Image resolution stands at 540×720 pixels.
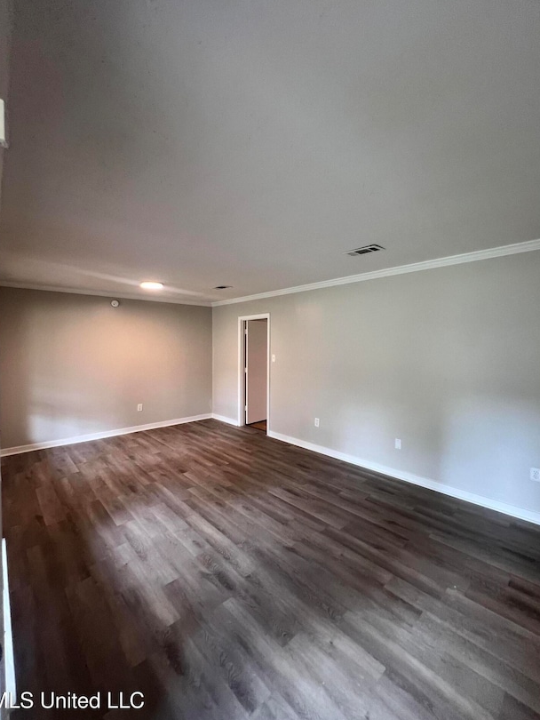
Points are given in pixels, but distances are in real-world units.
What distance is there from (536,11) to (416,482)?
3644 millimetres

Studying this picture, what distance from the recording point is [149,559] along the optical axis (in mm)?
2217

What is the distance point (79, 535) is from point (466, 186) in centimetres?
376

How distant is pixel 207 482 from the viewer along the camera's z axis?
348 cm

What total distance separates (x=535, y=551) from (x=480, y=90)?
10.1ft

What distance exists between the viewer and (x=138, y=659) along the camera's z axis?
1503 millimetres

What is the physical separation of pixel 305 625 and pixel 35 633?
4.84ft

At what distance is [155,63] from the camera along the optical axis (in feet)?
3.13

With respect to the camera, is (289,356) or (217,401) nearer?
(289,356)

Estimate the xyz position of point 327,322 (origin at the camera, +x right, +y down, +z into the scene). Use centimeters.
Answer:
(83, -55, 427)

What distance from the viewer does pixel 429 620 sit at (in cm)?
173

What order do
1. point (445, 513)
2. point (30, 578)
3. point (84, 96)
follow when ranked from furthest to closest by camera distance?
1. point (445, 513)
2. point (30, 578)
3. point (84, 96)

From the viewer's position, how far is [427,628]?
1.68 metres

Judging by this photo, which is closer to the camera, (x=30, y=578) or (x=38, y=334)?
(x=30, y=578)

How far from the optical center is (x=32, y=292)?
4.43m

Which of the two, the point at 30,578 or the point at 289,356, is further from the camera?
the point at 289,356

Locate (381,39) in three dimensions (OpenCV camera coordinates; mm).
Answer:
(333, -955, 863)

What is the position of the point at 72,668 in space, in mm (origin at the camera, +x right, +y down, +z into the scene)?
(-956, 1494, 1459)

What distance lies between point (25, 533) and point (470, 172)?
160 inches

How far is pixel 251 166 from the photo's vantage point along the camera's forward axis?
150cm

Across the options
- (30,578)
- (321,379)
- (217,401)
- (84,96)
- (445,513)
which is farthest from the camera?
(217,401)

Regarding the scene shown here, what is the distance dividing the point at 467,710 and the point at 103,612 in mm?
1905

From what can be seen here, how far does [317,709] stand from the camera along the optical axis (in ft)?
4.25
